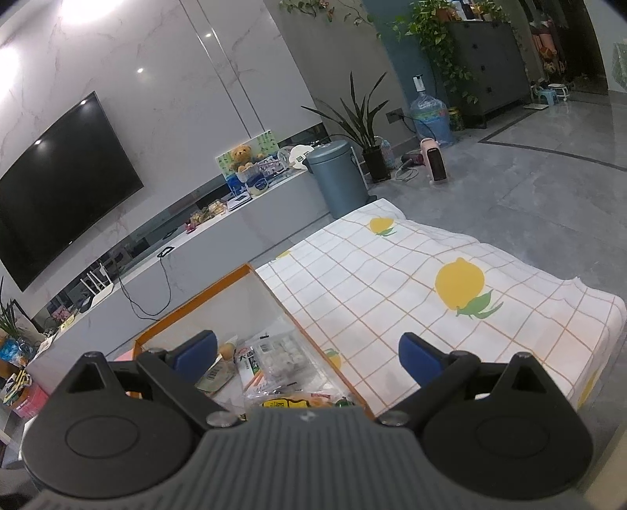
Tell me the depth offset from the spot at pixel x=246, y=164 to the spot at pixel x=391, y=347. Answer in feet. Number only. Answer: -4.2
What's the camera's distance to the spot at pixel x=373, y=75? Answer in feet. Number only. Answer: 5.7
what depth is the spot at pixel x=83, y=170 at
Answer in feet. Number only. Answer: 4.0
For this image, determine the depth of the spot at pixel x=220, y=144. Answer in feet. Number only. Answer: 5.2
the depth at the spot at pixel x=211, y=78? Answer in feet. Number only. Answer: 4.6
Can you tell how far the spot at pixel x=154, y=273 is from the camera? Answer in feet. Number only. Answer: 4.8
